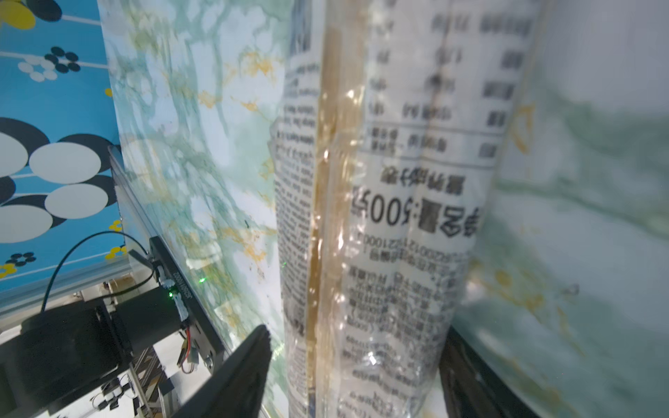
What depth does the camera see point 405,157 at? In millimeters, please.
60 millimeters
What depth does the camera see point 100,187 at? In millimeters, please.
474 millimeters
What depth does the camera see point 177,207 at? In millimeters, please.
269 millimeters
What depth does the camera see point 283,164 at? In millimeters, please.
83 millimeters
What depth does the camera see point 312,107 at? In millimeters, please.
70 millimeters
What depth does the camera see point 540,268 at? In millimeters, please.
73 millimeters
